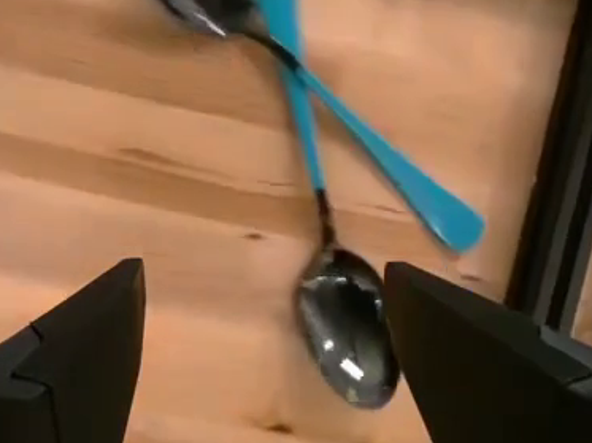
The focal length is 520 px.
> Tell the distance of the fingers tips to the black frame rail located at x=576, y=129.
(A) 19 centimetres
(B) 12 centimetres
(A)
